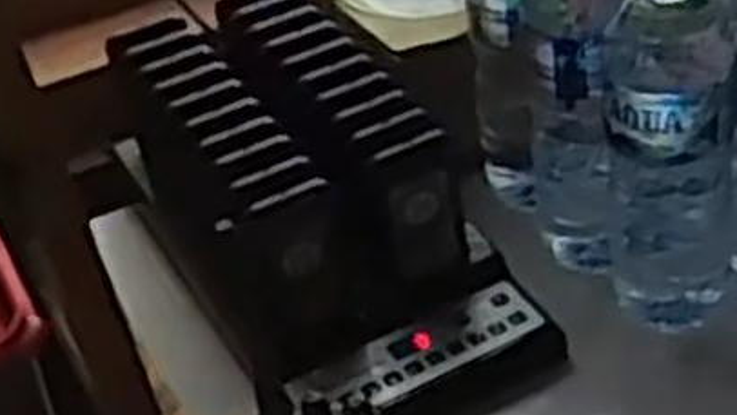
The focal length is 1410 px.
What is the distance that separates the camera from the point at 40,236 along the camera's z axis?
0.533m

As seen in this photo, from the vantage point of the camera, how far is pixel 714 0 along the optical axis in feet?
2.372

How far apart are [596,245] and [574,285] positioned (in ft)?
0.117

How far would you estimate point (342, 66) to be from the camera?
2.576 feet

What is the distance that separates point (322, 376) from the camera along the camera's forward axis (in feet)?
2.357

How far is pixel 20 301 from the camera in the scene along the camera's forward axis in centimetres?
57.0

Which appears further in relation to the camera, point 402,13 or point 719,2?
point 402,13

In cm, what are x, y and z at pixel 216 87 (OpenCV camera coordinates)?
(-8.1, -6.5, 78.8)

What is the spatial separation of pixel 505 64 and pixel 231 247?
0.658 ft

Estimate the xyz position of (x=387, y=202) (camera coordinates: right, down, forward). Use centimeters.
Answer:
(1.0, -0.3, 72.9)

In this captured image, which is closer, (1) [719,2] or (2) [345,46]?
(1) [719,2]

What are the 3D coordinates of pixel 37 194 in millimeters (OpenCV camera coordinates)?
(-116, -4, 518)

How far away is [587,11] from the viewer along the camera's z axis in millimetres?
747

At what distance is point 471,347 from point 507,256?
6.5cm

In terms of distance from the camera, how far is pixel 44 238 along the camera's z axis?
1.752ft

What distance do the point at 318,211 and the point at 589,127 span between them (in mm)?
153

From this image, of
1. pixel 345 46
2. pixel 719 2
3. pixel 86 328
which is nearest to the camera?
pixel 86 328

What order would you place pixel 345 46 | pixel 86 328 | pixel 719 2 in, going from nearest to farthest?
pixel 86 328 → pixel 719 2 → pixel 345 46

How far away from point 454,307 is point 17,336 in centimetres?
26.7

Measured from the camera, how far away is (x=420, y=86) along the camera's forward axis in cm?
81.8

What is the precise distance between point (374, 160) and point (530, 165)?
0.154m

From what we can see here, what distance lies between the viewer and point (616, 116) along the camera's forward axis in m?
0.677

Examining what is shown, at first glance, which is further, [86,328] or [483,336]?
[483,336]
